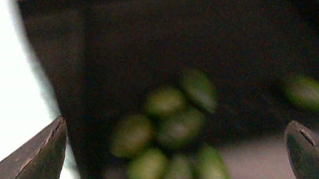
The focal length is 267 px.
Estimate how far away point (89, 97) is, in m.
0.555
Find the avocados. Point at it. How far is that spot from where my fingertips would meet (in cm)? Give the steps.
Where the fingertips would meet: pixel (174, 129), depth ≈ 10.0 cm
Avocados: pixel (170, 134), depth ≈ 47.8 cm
Forward = object depth − fingertip depth = 47.8 − 10.0 = 37.8 cm
Right of the fingertips ≈ 2.2 cm
Down from the fingertips ≈ 9.3 cm
Total distance = √(forward² + right² + down²) = √(37.8² + 2.2² + 9.3²) = 39.0 cm
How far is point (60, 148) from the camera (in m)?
0.093
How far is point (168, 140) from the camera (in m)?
0.476
